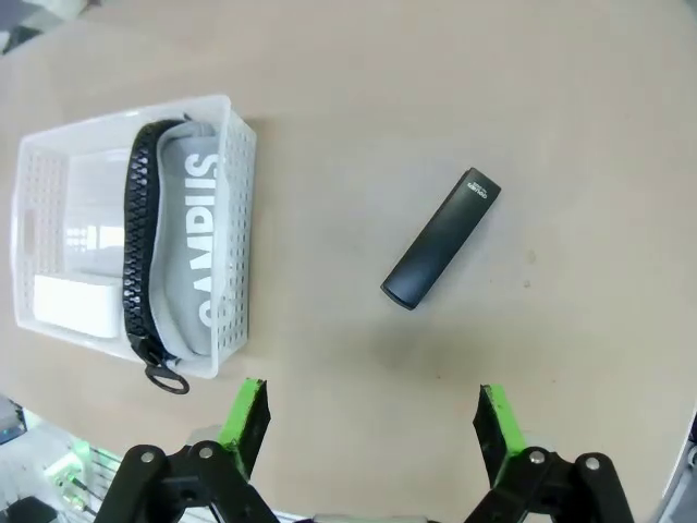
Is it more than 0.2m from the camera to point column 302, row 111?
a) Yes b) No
a)
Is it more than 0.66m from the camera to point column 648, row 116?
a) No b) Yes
a)
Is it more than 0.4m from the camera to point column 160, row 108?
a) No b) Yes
a)
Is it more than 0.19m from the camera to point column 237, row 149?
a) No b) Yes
b)
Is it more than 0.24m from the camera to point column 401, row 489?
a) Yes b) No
a)
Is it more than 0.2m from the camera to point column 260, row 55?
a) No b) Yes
b)
